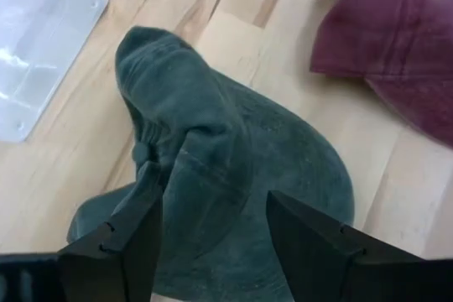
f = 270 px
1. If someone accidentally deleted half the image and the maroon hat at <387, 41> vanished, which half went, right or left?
right
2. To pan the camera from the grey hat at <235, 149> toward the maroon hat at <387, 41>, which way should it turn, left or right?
right
